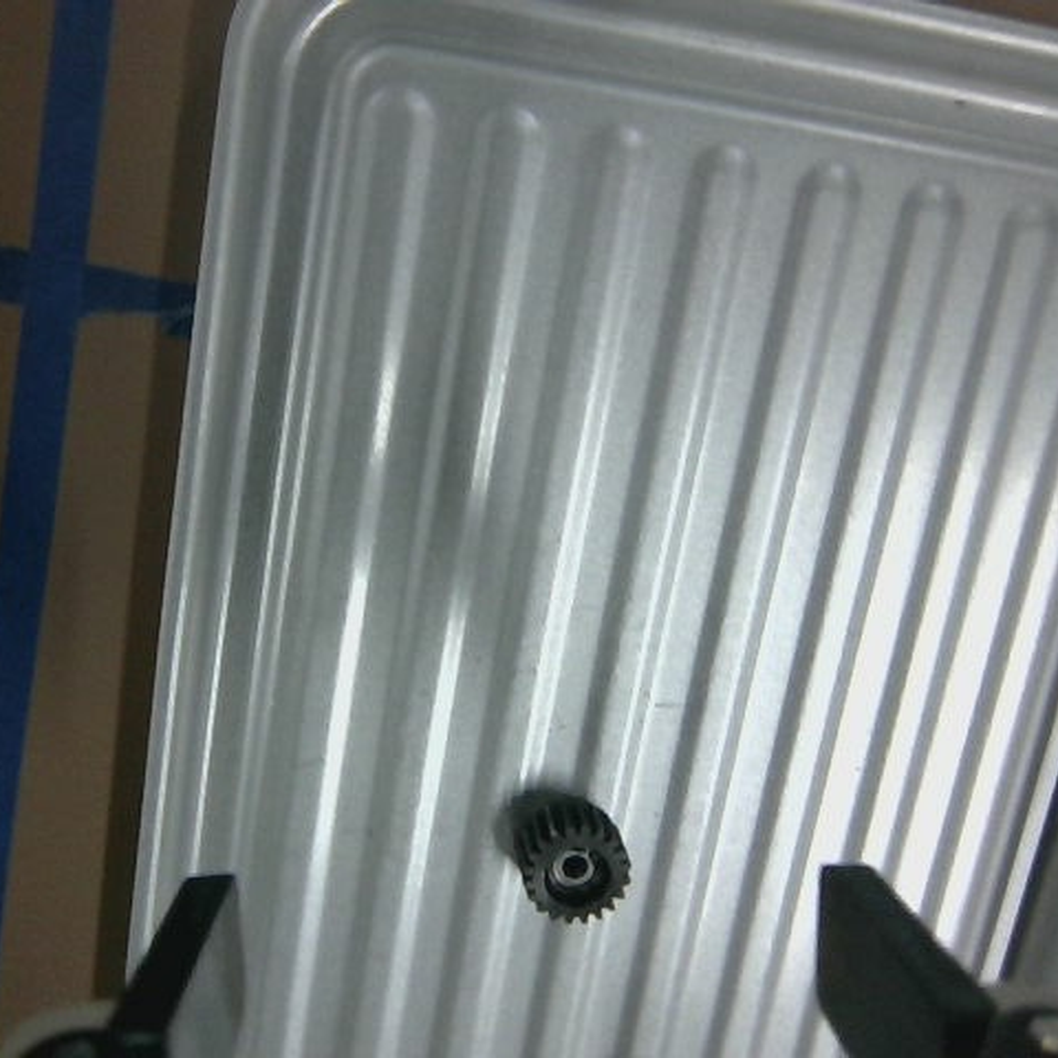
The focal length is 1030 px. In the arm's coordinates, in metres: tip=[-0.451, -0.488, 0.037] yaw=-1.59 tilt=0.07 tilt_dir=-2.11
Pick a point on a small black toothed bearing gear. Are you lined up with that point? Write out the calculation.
Small black toothed bearing gear: at (571, 858)
Going straight down, the gripper lands at: (490, 775)
Offset right in the picture: about 0.015 m
Offset up in the picture: about -0.017 m
Picture right, in the arm's axes = (cos(yaw), sin(yaw)) = (cos(-1.59), sin(-1.59)) = (-0.019, -1.000)
Picture up, in the arm's axes = (-sin(yaw), cos(yaw)) = (1.000, -0.019)
Move = offset right * picture right + offset up * picture up = 0.015 * (-0.019, -1.000) + (-0.017) * (1.000, -0.019) = (-0.017, -0.015) m
Goal = tip + move = (-0.451, -0.488) + (-0.017, -0.015) = (-0.468, -0.503) m
Length of the move = sqrt((-0.017)^2 + (-0.015)^2) = 0.023 m
Lined up (within 0.02 m)? 0.023 >= 0.02, so no
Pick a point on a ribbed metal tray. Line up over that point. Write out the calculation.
Ribbed metal tray: at (666, 424)
Going straight down, the gripper lands at: (490, 775)
Offset right in the picture: about 0.035 m
Offset up in the picture: about 0.071 m
Picture right, in the arm's axes = (cos(yaw), sin(yaw)) = (cos(-1.59), sin(-1.59)) = (-0.019, -1.000)
Picture up, in the arm's axes = (-sin(yaw), cos(yaw)) = (1.000, -0.019)
Move = offset right * picture right + offset up * picture up = 0.035 * (-0.019, -1.000) + 0.071 * (1.000, -0.019) = (0.070, -0.036) m
Goal = tip + move = (-0.451, -0.488) + (0.070, -0.036) = (-0.381, -0.524) m
Length of the move = sqrt(0.070^2 + (-0.036)^2) = 0.079 m
Lined up before the move (within 0.02 m)? 0.079 >= 0.02, so no
